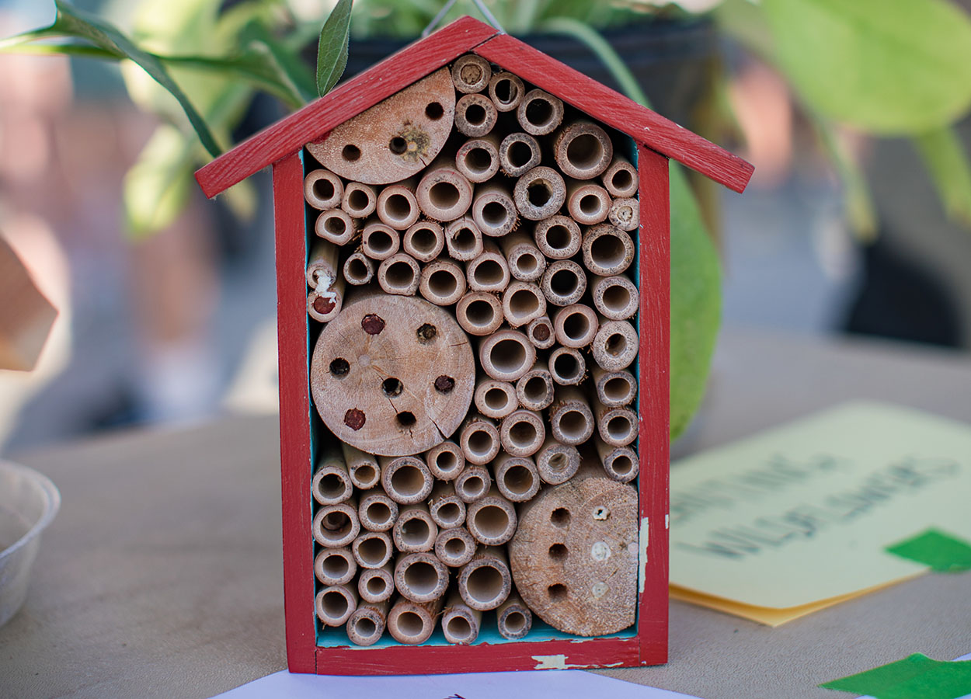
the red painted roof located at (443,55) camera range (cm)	50.9
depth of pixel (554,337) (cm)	53.2
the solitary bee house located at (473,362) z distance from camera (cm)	53.1
